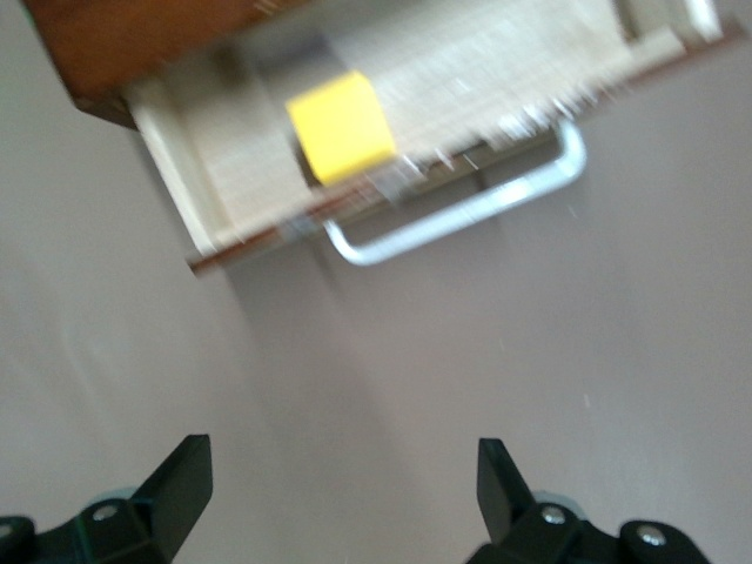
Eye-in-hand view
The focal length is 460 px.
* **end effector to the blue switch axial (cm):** can't see any blue switch
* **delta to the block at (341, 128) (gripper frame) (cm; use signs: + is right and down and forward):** -1, -14, +12
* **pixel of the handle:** (470, 208)
